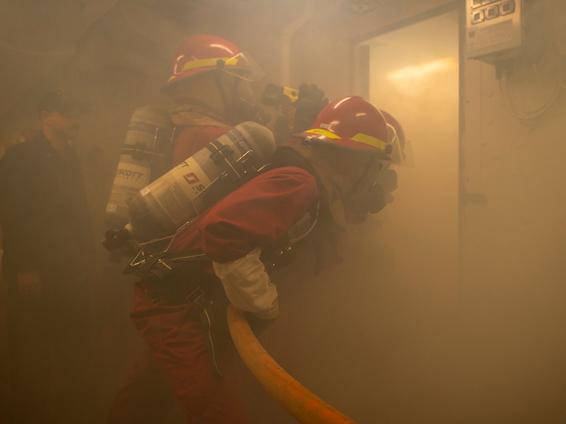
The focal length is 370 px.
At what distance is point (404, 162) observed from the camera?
1307 mm

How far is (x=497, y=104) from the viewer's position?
1172mm

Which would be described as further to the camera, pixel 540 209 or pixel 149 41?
pixel 149 41

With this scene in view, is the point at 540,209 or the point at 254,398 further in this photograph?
the point at 254,398

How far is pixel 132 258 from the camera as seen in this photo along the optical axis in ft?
3.79

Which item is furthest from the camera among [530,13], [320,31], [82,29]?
[320,31]

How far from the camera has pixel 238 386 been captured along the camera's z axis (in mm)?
978

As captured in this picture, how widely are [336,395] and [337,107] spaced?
102 cm

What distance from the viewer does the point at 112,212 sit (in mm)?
1214

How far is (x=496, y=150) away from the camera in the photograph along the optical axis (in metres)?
1.18

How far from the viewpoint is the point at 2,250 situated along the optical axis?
1135 mm

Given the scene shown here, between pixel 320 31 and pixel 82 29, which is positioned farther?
pixel 320 31

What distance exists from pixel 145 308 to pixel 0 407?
0.63 meters

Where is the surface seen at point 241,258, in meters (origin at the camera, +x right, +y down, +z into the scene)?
(-0.09, 0.10, 0.83)

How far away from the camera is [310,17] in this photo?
1.57 metres

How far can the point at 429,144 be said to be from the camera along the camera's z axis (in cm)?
134

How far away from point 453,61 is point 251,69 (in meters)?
0.72

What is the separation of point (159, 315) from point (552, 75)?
4.25 ft

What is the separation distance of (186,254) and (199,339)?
0.73 ft

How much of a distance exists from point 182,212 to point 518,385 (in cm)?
115

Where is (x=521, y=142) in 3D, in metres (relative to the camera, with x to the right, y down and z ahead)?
(0.73, -0.21, 1.13)

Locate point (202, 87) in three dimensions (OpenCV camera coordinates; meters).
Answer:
(-0.30, -0.46, 1.36)

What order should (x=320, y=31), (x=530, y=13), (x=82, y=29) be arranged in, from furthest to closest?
1. (x=320, y=31)
2. (x=82, y=29)
3. (x=530, y=13)
